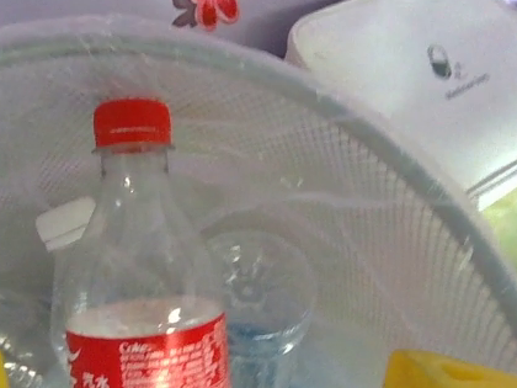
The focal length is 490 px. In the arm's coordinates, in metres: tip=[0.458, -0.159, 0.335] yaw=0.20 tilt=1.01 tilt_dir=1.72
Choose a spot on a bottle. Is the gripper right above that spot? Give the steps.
Bottle: pixel (145, 327)
Spot straight below the gripper: (173, 385)
Gap right in the picture ≈ -0.011 m
Gap up in the picture ≈ 0.017 m
Picture right, in the arm's axes = (cos(yaw), sin(yaw)) = (cos(0.20), sin(0.20)) = (0.980, 0.199)
Picture up, in the arm's axes = (-sin(yaw), cos(yaw)) = (-0.199, 0.980)
Move = gap right * picture right + gap up * picture up = -0.011 * (0.980, 0.199) + 0.017 * (-0.199, 0.980) = (-0.014, 0.014) m
New position = tip + move = (0.458, -0.159) + (-0.014, 0.014) = (0.444, -0.145) m
Length of the move = sqrt((-0.014)^2 + 0.014^2) = 0.01980 m
Lined up (within 0.02 m)? 0.01980 < 0.02, so yes
